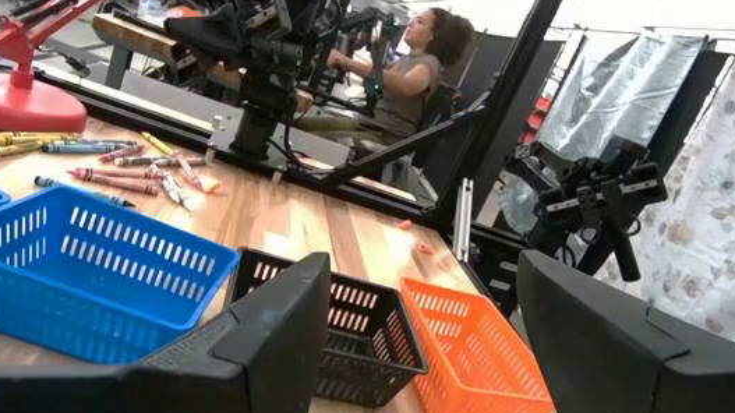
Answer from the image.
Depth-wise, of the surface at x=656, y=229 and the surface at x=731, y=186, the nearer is the surface at x=731, y=186.
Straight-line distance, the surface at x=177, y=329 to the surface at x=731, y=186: 2253 millimeters.
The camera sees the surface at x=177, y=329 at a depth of 279 millimeters.
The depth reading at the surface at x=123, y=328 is 282 millimeters.
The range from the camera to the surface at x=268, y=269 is 404 millimeters.
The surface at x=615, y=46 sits 2496 millimeters from the camera.
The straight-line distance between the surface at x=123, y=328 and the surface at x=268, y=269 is 138 millimeters.
